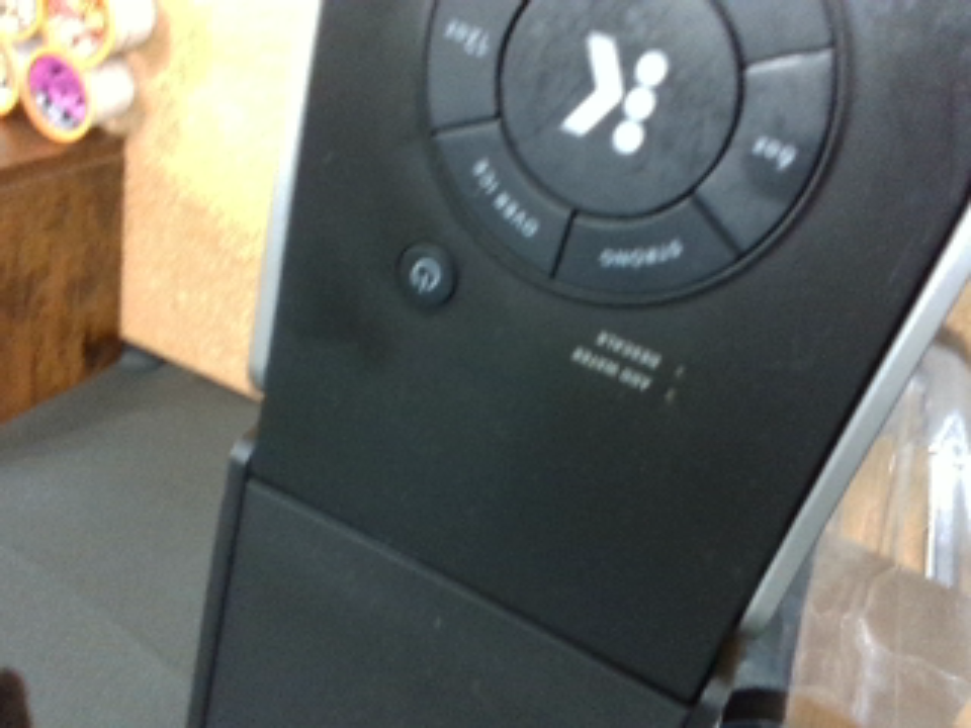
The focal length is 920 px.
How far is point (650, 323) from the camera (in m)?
0.160
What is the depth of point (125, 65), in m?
0.550
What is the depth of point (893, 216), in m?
0.139
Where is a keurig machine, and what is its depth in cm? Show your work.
Position in the image: (517, 365)
Endpoints: (253, 364), (914, 364)
Size in the image = 914 - 253 = 661 px
Real size: about 12.9 cm
Depth = focal length * real size / size in the image = 920 * 12.9 / 661 = 18.0 cm
